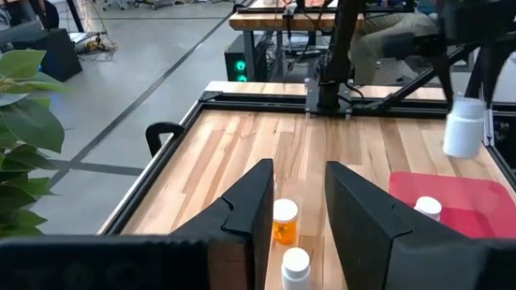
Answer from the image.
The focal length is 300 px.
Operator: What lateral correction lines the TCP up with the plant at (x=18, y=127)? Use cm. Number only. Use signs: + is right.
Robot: -15.4
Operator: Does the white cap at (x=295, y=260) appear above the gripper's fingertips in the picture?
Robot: no
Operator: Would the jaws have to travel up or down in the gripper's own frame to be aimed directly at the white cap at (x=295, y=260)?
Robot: down
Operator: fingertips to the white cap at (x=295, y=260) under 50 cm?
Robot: yes
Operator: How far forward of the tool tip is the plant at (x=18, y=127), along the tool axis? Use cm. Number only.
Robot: 5.9
